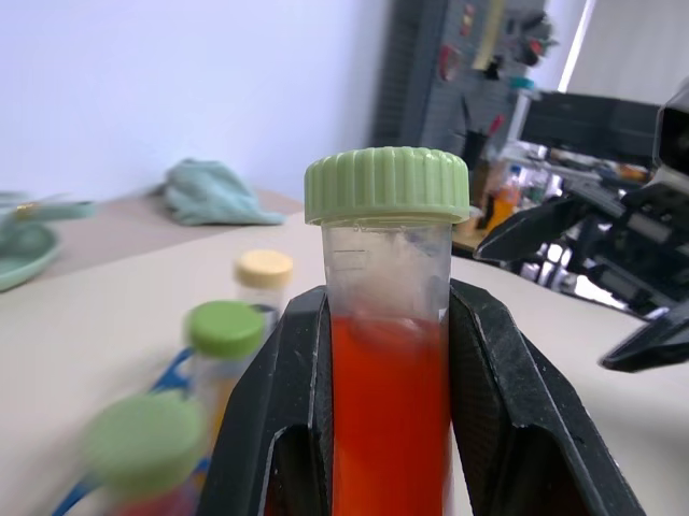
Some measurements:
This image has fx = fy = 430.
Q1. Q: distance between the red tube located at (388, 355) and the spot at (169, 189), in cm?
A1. 65.1 centimetres or so.

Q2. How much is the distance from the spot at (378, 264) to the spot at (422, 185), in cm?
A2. 1.7 centimetres or so.

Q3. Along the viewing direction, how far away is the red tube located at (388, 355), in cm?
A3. Roughly 8.0 centimetres from the viewpoint.

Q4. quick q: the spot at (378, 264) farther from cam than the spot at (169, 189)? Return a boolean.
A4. False

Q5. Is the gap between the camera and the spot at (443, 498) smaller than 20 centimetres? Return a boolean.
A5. True

